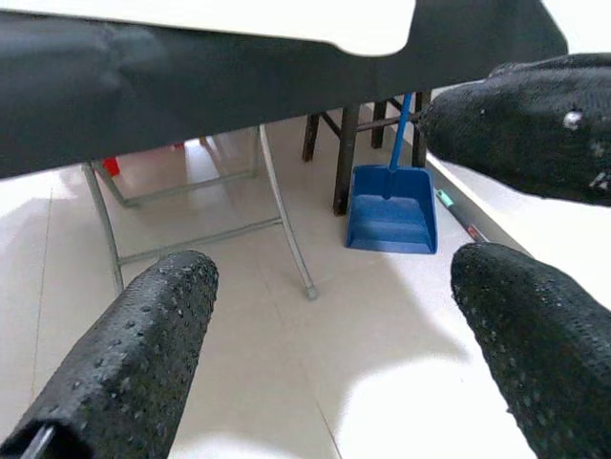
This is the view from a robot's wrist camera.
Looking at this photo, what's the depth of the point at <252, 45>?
Approx. 36.7 cm

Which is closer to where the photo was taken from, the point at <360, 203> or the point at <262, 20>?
The point at <262, 20>

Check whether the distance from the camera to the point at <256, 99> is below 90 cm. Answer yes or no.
Yes

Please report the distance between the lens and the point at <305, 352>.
Approx. 89.6 cm

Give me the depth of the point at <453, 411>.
Approx. 81.5 cm

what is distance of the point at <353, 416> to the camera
Approx. 80.7 cm

